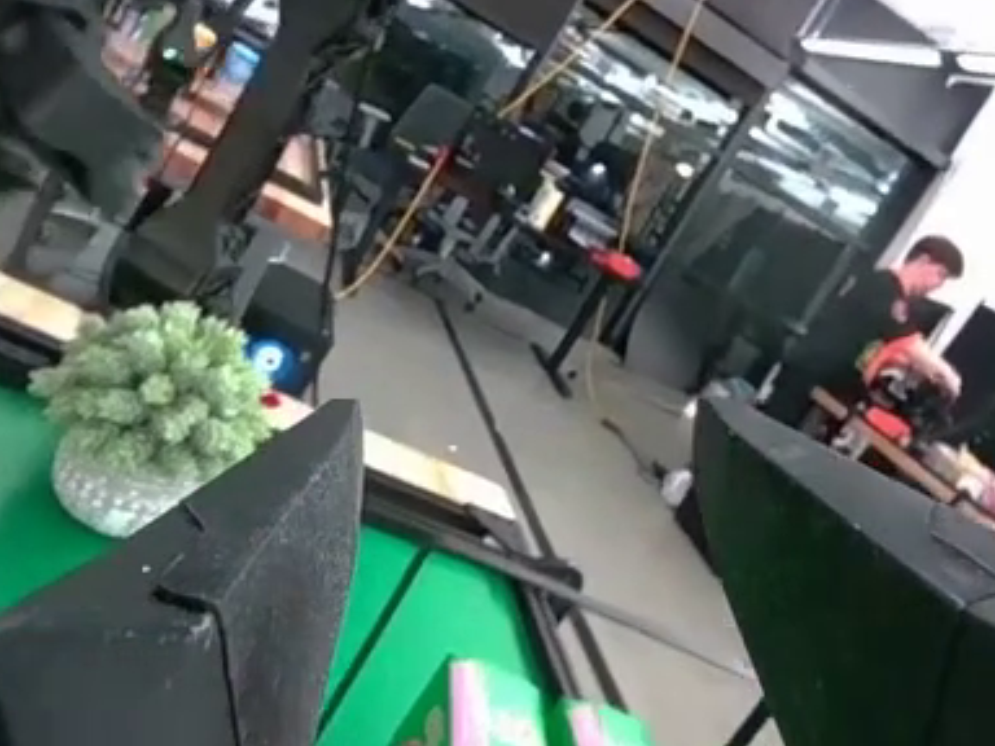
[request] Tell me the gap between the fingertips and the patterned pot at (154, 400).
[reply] The gap is 428 mm.
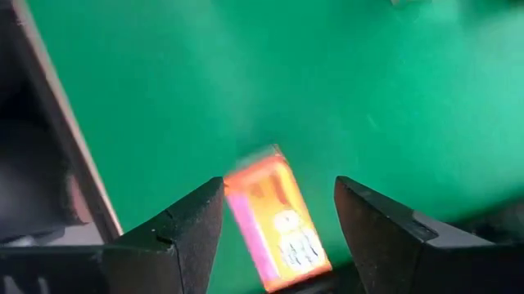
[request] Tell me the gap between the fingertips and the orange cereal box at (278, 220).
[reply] The gap is 48 mm.
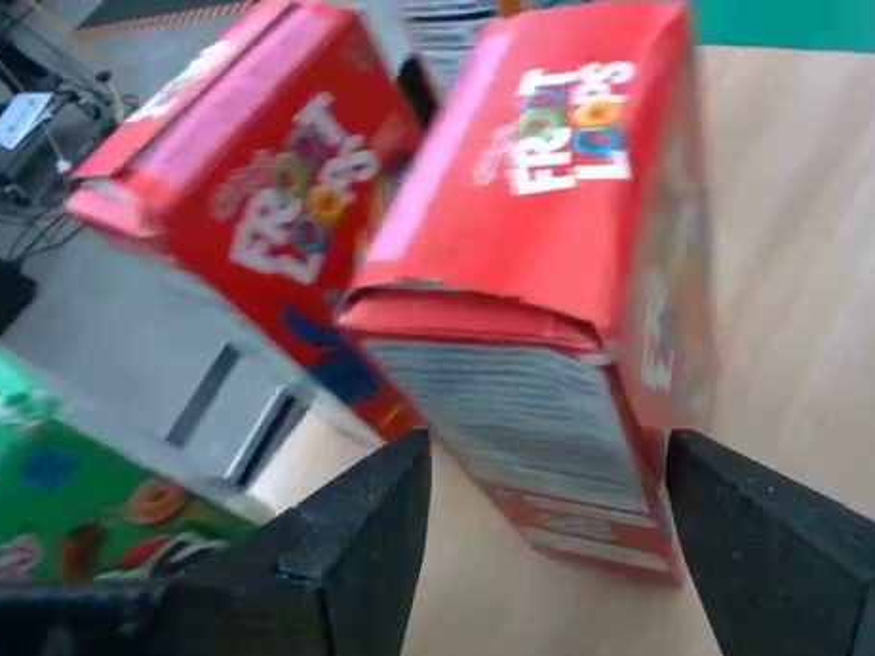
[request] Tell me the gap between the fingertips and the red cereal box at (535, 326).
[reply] The gap is 37 mm.
